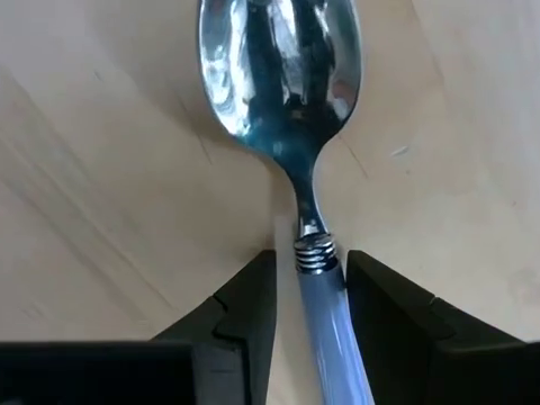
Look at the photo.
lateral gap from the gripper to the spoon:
1.1 centimeters left
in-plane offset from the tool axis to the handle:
0.7 centimeters right, 3.1 centimeters down
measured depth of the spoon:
8.3 centimeters
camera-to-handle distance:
11.9 centimeters
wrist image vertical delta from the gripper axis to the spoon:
5.8 centimeters up
